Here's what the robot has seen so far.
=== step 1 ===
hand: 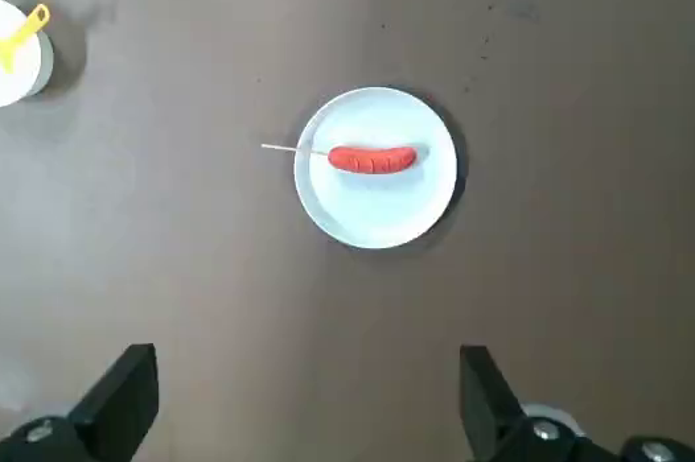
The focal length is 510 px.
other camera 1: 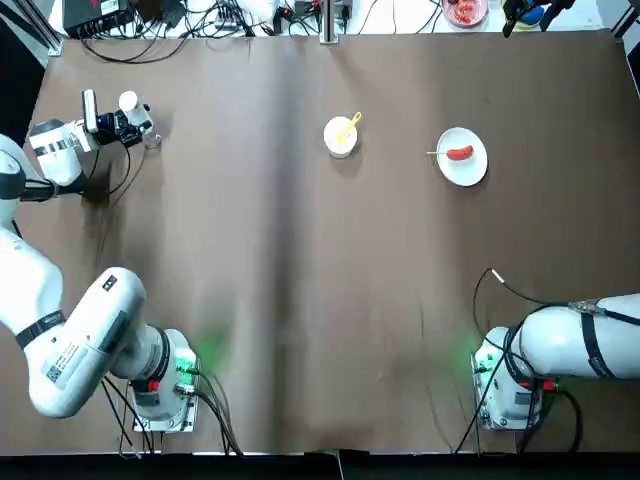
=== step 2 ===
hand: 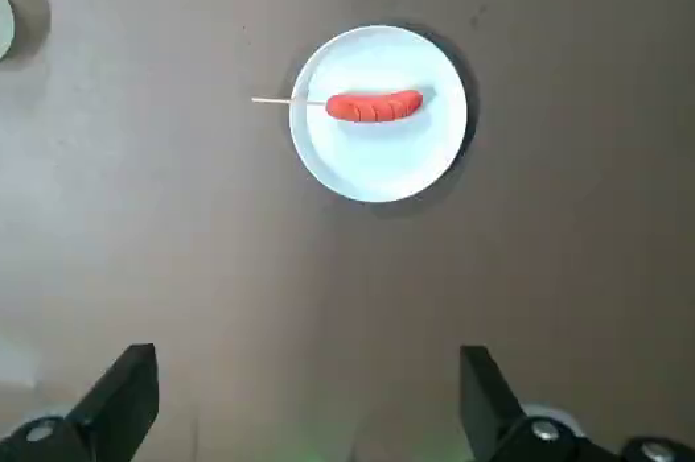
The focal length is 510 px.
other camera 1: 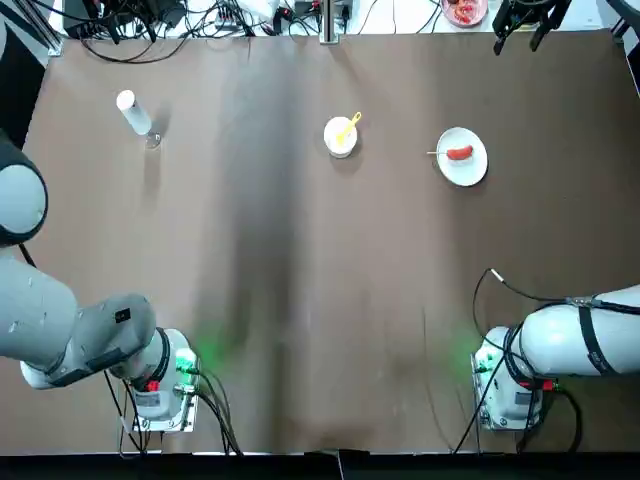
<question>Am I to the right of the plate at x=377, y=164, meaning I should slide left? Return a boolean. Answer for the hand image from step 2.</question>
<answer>false</answer>
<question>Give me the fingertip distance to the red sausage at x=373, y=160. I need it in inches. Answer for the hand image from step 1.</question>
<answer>16.6</answer>
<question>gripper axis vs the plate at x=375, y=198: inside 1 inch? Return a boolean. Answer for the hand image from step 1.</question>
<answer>false</answer>
